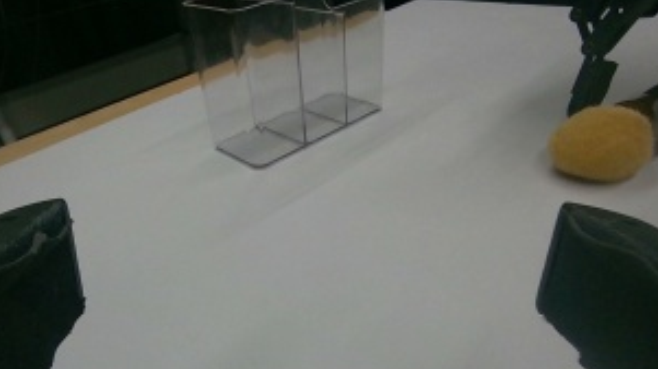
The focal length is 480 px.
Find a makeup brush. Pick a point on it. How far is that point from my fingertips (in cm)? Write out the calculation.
Where the fingertips would meet: at (296, 217), depth ≈ 10.8 cm
Makeup brush: at (608, 140), depth ≈ 25.0 cm
Forward = object depth - fingertip depth = 25.0 - 10.8 = 14.2 cm
Right of the fingertips ≈ 17.2 cm
Down from the fingertips ≈ -4.7 cm
Distance = sqrt(forward^2 + right^2 + down^2) = sqrt(14.2^2 + 17.2^2 + (-4.7)^2) = 22.8 cm
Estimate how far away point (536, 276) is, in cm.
21.2
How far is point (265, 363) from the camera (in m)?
0.191
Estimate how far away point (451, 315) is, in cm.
20.0
